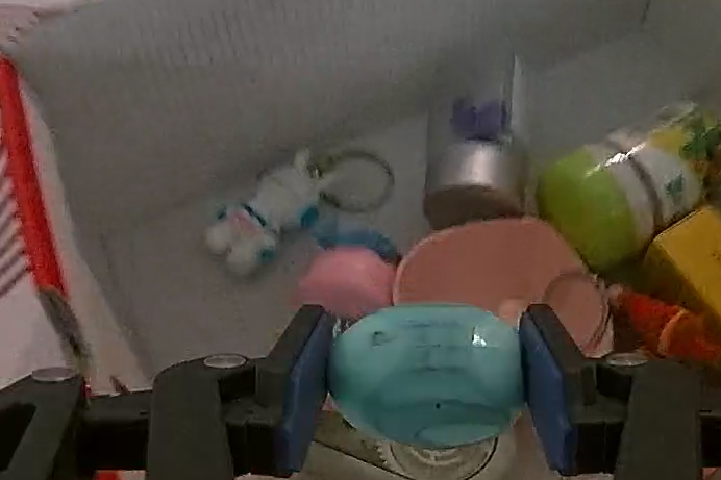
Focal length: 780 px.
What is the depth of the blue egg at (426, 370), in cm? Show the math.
Physical size ≈ 2.7 cm
Edge pixels: (426, 304), (426, 447)
Size in pixels = 447 - 304 = 143 px
Distance = focal length · physical size / size in pixels = 780 · 2.7 / 143 = 14.7 cm
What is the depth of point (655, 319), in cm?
24.6
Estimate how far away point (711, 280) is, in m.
0.256
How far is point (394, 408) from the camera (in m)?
0.137
